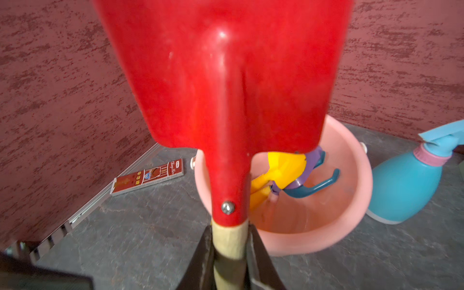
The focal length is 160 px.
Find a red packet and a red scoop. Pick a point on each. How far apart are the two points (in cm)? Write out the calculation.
Red packet: pixel (145, 177), depth: about 43.4 cm
Red scoop: pixel (229, 67), depth: about 5.4 cm
Offset across the image: about 24.9 cm
Depth offset = 43.4 - 5.4 = 38.0 cm
Straight-line distance = sqrt(offset across the image^2 + depth offset^2) = sqrt(24.9^2 + 38.0^2) = 45.4 cm
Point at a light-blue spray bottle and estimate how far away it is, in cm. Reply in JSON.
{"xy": [406, 176], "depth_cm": 24.0}
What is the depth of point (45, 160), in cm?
38.4
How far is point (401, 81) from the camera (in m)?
0.37
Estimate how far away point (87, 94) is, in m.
0.41
